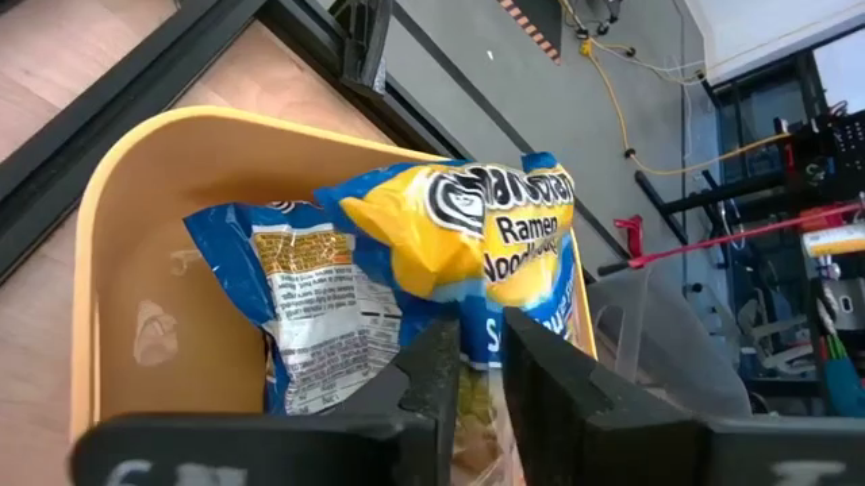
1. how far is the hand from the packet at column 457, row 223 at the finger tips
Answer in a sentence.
It measures 0.026 m.
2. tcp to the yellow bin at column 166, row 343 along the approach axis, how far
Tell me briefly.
About 0.042 m, forward only.
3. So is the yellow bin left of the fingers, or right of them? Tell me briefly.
Left, as far as I can tell.
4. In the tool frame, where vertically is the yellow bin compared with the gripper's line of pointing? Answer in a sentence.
That's 0.033 m down, gripper frame.
